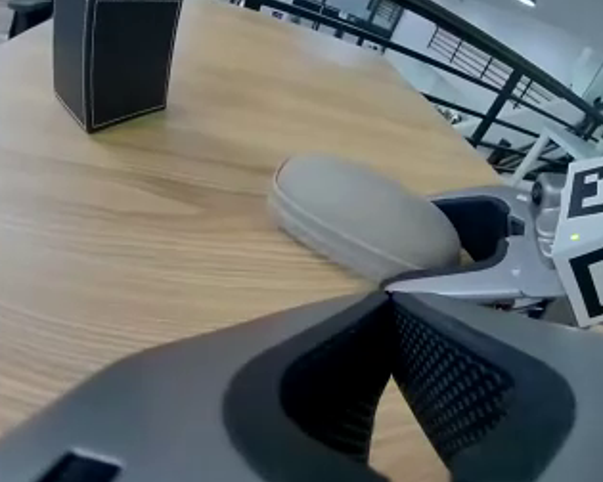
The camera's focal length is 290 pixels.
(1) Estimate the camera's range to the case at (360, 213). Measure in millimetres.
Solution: The depth is 206 mm.
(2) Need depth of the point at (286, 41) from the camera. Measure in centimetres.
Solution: 61 cm from the camera.
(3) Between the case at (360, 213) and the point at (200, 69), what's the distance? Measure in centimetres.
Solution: Roughly 34 cm.
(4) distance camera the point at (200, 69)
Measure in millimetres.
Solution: Estimated at 379 mm.
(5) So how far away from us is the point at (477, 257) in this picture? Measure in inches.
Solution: Maybe 10 in.
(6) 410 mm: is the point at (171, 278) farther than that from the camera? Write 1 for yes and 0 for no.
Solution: 0
